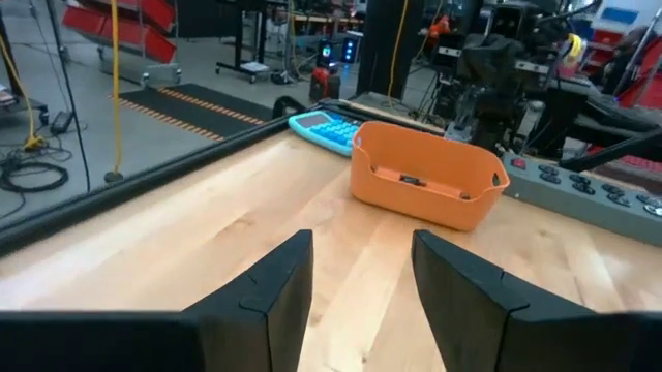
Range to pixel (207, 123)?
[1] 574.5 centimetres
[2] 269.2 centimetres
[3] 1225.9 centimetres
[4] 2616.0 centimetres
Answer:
2
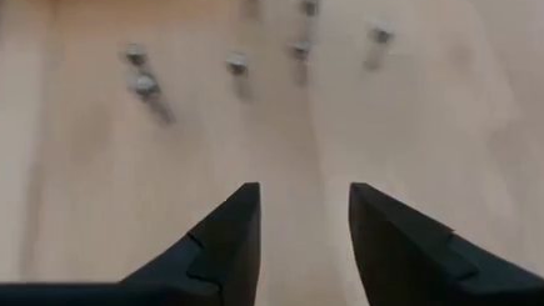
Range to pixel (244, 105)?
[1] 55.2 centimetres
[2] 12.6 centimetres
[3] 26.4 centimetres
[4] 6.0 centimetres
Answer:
3
